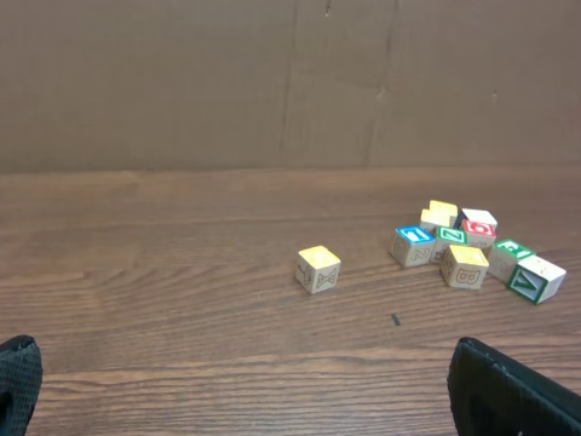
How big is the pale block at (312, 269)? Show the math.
Actual span ≈ 4.5 cm
Endpoints: (295, 275), (340, 262)
Apparent span = √((340 - 295)² + (275 - 262)²) = 47 px
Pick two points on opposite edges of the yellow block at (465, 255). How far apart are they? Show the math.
Actual span ≈ 3.1 cm
Endpoints: (453, 254), (484, 257)
Apparent span = √((484 - 453)² + (257 - 254)²) = 31 px
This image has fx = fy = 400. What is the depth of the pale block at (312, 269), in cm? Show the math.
Distance from the camera = focal length × actual span / apparent span = 400 × 4.5 / 47 = 38.3 cm
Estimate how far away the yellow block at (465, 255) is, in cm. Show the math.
Distance from the camera = focal length × actual span / apparent span = 400 × 3.1 / 31 = 40.0 cm
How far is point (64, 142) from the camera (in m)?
0.589
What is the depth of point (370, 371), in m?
0.298
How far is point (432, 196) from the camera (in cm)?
56.5
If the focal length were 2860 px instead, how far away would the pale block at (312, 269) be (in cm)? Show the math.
Distance from the camera = focal length × actual span / apparent span = 2860 × 4.5 / 47 = 273.8 cm
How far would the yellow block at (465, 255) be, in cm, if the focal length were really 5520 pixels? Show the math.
Distance from the camera = focal length × actual span / apparent span = 5520 × 3.1 / 31 = 552.0 cm
